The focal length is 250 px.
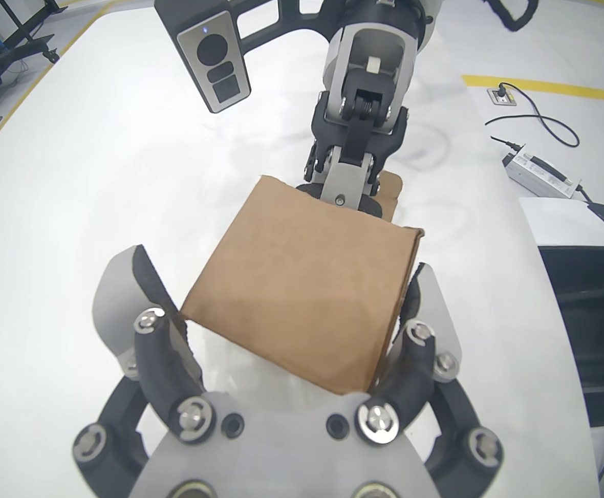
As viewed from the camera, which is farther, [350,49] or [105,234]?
[105,234]

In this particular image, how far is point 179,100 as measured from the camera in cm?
28.3

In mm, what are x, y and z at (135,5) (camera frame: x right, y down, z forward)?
(-1457, -2155, 1927)

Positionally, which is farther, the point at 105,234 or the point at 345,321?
the point at 105,234

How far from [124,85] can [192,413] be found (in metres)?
0.409

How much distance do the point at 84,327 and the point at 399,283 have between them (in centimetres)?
21.6

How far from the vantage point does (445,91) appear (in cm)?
29.9

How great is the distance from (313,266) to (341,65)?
10.0cm

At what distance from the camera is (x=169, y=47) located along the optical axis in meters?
0.340

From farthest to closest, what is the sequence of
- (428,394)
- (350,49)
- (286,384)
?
(286,384), (350,49), (428,394)

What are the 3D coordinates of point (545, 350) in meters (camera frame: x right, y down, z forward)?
(0.174, 0.072, 0.168)

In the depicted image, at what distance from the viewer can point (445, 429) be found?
71 millimetres

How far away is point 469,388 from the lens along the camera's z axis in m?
0.157

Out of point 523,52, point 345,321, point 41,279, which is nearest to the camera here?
point 345,321

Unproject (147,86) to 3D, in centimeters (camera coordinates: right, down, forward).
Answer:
(-19.8, -21.0, 29.7)

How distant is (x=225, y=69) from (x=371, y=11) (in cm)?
8.8

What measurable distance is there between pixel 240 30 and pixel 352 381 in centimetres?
47.9

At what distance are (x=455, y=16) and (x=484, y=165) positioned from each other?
222.8 cm

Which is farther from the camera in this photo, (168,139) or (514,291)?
(168,139)

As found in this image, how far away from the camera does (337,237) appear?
112mm

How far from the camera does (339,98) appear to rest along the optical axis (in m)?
0.120

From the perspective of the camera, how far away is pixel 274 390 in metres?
0.153

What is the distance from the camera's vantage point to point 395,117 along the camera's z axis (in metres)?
0.126
